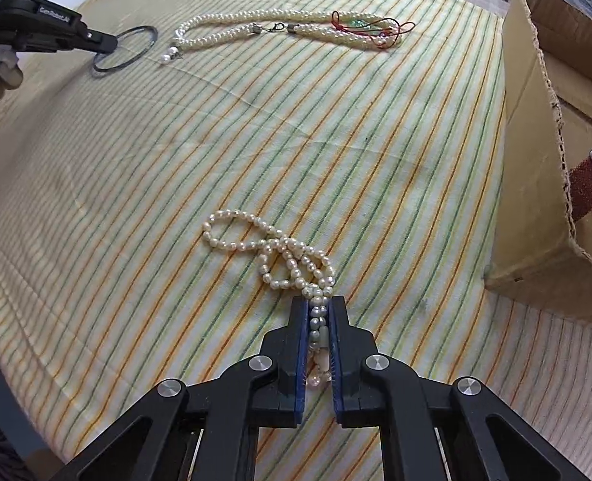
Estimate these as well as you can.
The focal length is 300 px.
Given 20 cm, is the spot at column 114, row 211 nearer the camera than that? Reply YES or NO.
YES.

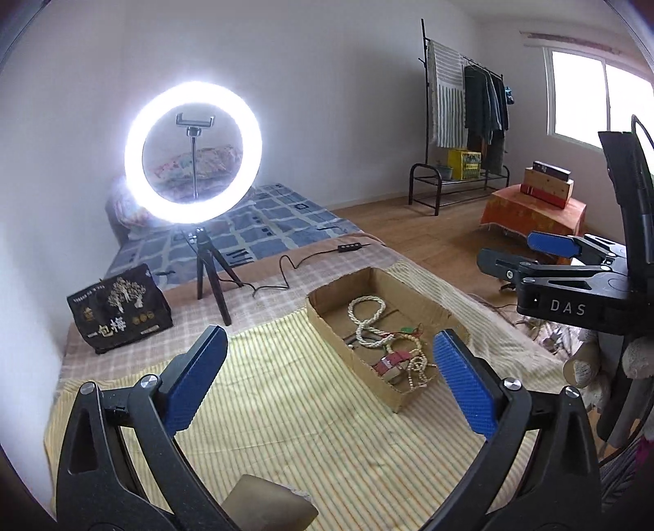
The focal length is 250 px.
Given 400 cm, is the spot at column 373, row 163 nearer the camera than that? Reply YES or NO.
YES.

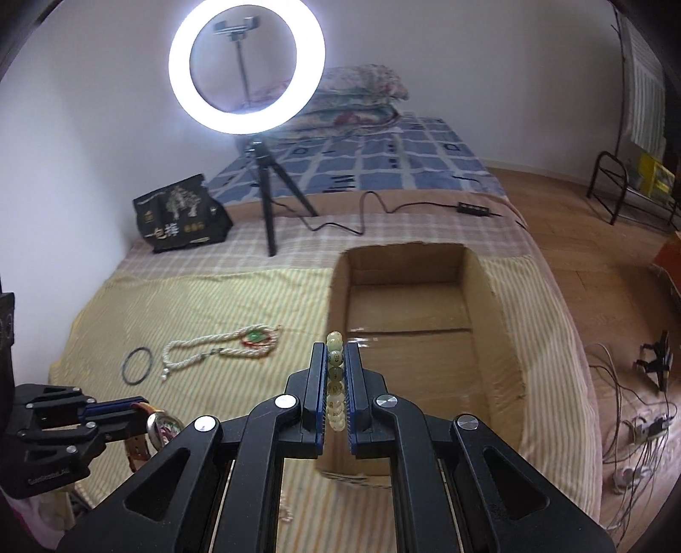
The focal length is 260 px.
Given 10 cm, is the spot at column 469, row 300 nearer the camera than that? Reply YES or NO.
NO.

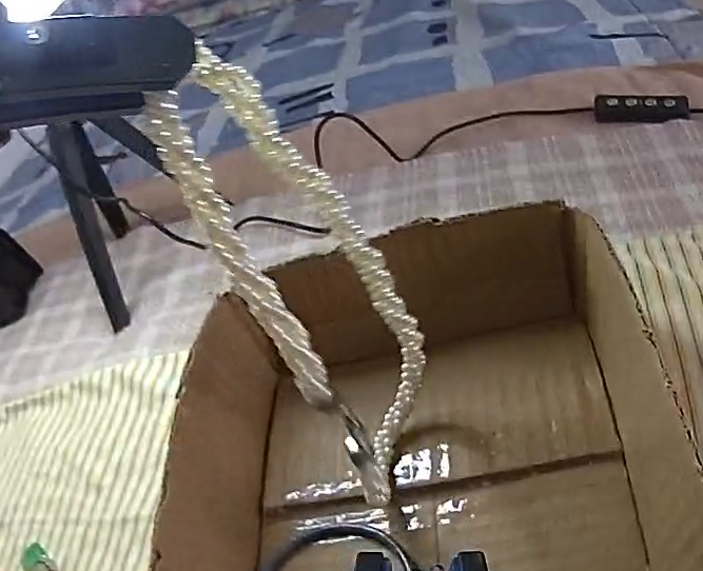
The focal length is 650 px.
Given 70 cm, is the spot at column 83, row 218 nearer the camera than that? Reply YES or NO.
YES.

